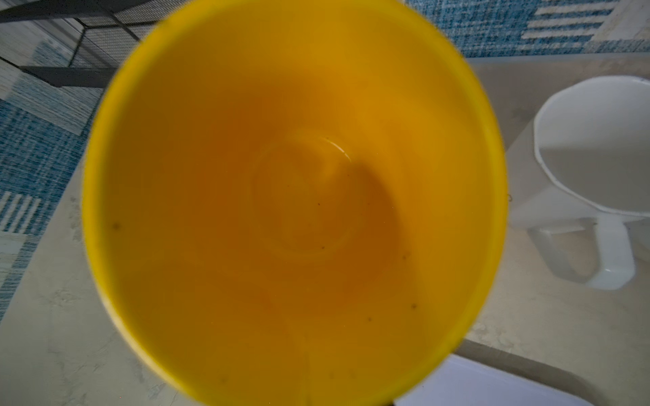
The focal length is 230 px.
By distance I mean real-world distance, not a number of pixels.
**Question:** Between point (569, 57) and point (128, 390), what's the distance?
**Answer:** ~664 millimeters

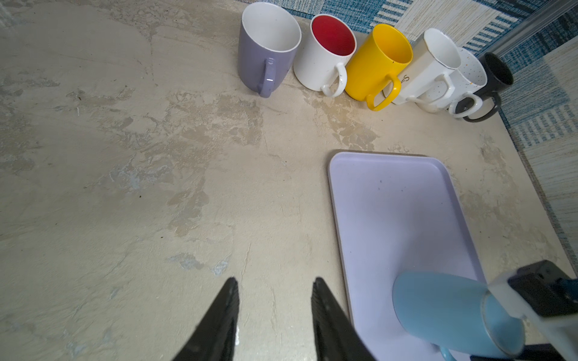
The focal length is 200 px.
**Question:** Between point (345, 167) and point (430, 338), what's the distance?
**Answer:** ~238 millimeters

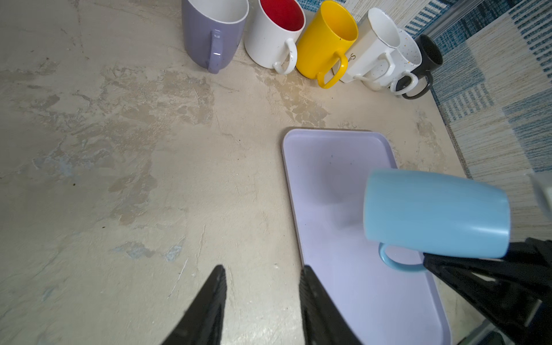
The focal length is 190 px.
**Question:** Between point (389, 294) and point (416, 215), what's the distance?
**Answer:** ~216 millimeters

